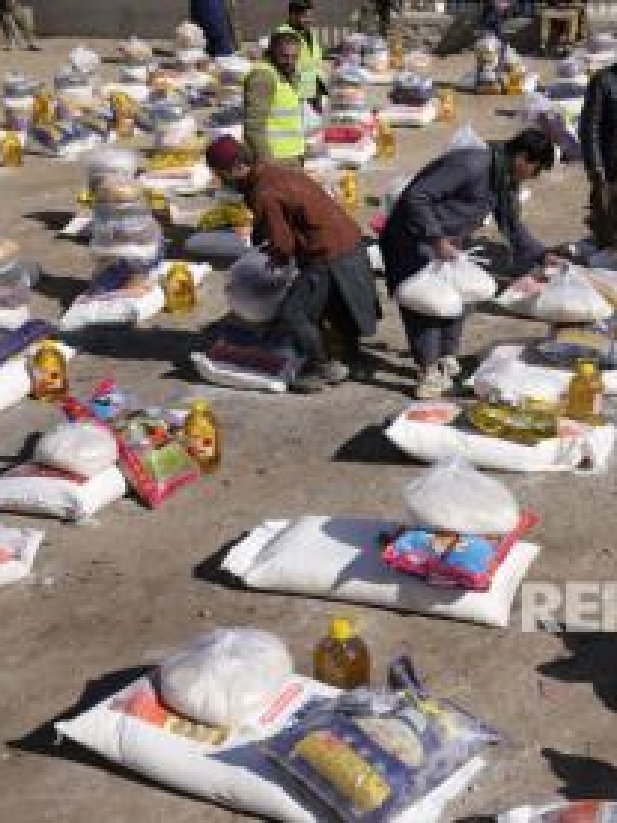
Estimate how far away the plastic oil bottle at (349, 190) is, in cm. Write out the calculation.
Endpoints: (349, 169), (352, 211)
True size: about 33.0 cm
Size in pixels = sqrt((352 - 349)^2 + (211 - 169)^2) = 42 px
Focal length: about 1330 px
Distance from the camera = focal length * true size / size in pixels = 1330 * 33.0 / 42 = 1045.0 cm
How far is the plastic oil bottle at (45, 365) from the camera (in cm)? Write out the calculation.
Endpoints: (47, 339), (48, 398)
True size: about 32.4 cm
Size in pixels = sqrt((48 - 47)^2 + (398 - 339)^2) = 59 px
Distance from the camera = focal length * true size / size in pixels = 1330 * 32.4 / 59 = 730.4 cm
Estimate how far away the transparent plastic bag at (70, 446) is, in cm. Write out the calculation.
Endpoints: (32, 452), (119, 452)
True size: about 39.0 cm
Size in pixels = 119 - 32 = 87 px
Distance from the camera = focal length * true size / size in pixels = 1330 * 39.0 / 87 = 596.2 cm
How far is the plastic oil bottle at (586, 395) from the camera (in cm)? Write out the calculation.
Endpoints: (587, 359), (581, 423)
True size: about 31.2 cm
Size in pixels = sqrt((587 - 581)^2 + (423 - 359)^2) = 64 px
Distance from the camera = focal length * true size / size in pixels = 1330 * 31.2 / 64 = 648.4 cm
